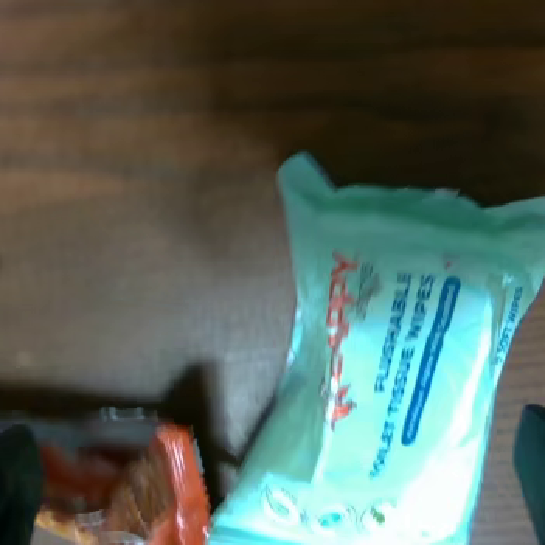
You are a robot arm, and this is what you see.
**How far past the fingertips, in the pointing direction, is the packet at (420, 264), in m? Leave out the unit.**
0.043

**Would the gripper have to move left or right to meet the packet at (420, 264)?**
right

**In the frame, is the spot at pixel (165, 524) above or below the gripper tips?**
below

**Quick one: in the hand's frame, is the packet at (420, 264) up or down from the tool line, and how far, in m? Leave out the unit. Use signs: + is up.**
0.022

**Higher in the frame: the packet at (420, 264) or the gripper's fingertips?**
the packet at (420, 264)

